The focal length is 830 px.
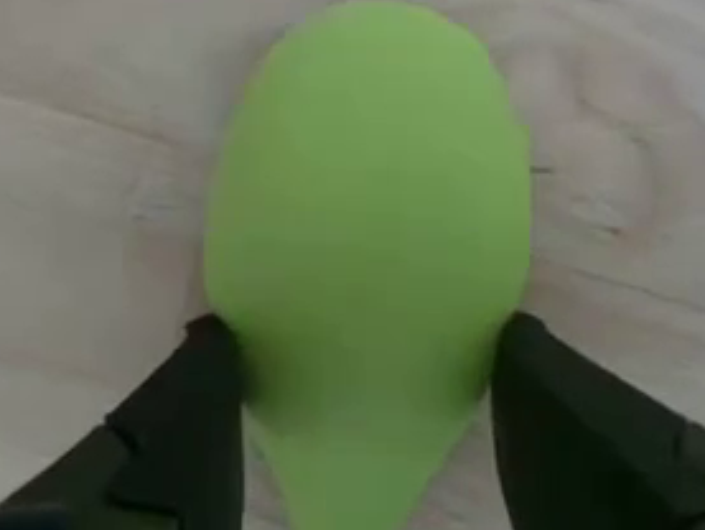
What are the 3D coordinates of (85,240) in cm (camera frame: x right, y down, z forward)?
(-3.3, -0.3, 10.0)

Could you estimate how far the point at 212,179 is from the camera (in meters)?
0.098

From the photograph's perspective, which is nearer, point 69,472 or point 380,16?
point 69,472

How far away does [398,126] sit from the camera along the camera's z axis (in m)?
0.094

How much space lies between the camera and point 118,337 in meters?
0.102

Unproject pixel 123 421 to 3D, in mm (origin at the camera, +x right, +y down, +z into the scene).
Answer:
(-21, 14, 76)

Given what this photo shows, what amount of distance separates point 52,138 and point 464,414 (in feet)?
0.197

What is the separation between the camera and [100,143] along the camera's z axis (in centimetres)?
9.7

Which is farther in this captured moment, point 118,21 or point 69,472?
point 118,21

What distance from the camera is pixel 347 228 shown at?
9.6 centimetres

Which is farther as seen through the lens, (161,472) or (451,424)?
(451,424)

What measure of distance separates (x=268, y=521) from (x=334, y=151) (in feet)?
0.157

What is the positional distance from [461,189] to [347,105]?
1.6 cm

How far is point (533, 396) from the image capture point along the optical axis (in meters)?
0.089

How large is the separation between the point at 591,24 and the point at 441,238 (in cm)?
3.0

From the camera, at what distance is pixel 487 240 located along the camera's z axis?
0.097m

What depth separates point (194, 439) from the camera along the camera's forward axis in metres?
0.075
